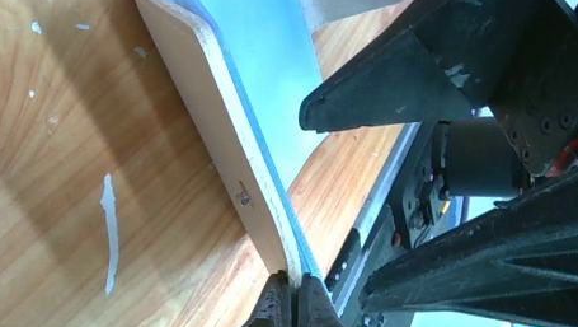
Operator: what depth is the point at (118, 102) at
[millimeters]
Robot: 160 mm.
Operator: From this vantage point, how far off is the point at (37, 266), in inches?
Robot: 5.3 in.
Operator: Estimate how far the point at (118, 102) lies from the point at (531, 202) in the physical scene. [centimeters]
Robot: 11.4 cm.
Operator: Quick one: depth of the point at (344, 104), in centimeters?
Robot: 19.2 cm.
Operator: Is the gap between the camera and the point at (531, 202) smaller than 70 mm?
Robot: No.
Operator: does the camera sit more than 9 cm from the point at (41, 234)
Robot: Yes.
